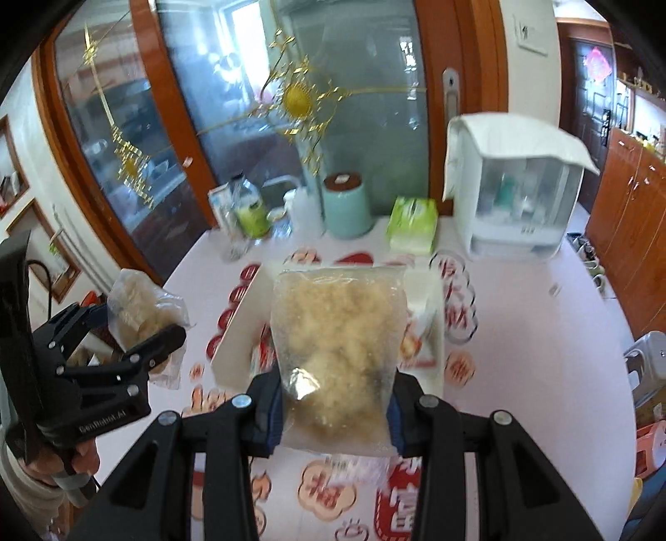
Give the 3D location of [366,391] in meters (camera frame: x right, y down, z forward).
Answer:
(0.012, 0.039, 0.088)

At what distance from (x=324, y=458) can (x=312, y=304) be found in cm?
30.4

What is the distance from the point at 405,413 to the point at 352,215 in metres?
0.526

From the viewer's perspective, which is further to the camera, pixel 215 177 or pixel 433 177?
pixel 215 177

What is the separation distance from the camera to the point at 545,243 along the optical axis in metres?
0.383

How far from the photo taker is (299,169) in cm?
61.1

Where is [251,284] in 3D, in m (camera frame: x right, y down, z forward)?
(-0.144, -0.003, 0.428)

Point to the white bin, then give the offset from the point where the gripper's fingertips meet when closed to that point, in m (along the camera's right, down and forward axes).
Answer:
(239, 333), offset (-0.156, 0.041, 0.266)

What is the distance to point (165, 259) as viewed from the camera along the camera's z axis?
3.453ft

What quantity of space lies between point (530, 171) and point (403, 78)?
32.7 cm

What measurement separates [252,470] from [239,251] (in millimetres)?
518

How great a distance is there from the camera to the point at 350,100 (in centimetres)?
45.9

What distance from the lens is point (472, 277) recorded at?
0.460 metres

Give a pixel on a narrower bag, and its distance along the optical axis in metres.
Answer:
[337,329], 0.095 metres

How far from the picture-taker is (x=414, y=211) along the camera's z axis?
0.513m

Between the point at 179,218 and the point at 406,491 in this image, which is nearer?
the point at 406,491

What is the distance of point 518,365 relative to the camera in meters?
0.322

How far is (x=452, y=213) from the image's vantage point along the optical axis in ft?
1.944

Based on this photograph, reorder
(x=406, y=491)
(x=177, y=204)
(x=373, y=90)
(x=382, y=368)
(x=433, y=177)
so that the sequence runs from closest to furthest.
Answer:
1. (x=382, y=368)
2. (x=406, y=491)
3. (x=373, y=90)
4. (x=433, y=177)
5. (x=177, y=204)
